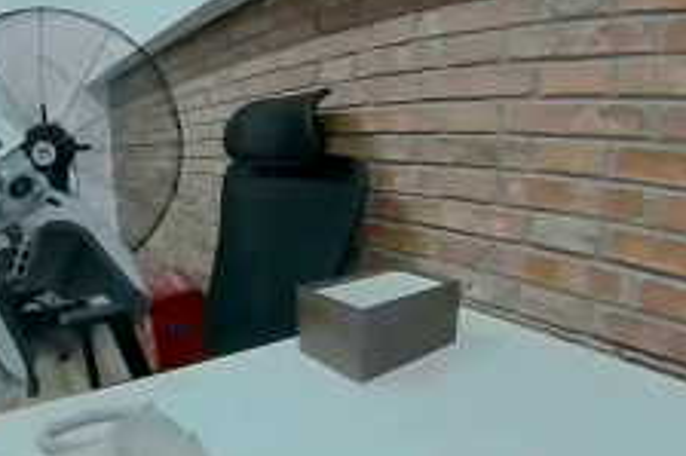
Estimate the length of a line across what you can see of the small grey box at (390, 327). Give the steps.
Physical size: about 22.9 cm
Edges: (298, 327), (454, 327)
Size in the image = 454 - 298 = 156 px
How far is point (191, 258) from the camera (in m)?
1.893
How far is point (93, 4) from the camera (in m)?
2.148
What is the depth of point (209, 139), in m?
1.586
